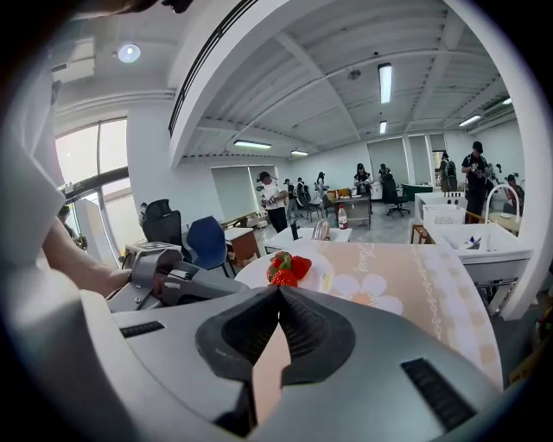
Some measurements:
- The point at [189, 208] to the point at [365, 153], how far in m?
- A string stretched from the point at [189, 208] to the point at [365, 153] would measure 6.34 metres.
- I'd like the distance from the camera to the point at [160, 230]. [m]
- Measured from the camera, the point at [160, 230] is 1.03 metres away.
- In this picture, how far from the camera is the point at [256, 157] in m?
- The point at [256, 157] sits 4.75 metres from the camera.
- What's the depth to the point at [222, 212] in m?
- By my estimate, the point at [222, 212] is 4.10 metres from the camera.
- the depth at the point at [264, 131] in m?
- By my estimate, the point at [264, 131] is 3.00 metres from the camera.
- Quick one: depth of the point at [221, 180] in m?
- Along the camera's viewing axis, the point at [221, 180] is 4.03 metres out.
- how far away is the point at [365, 153] from the camera in this shot
[m]
- From the lens, the point at [365, 153] is about 4.08 metres away.
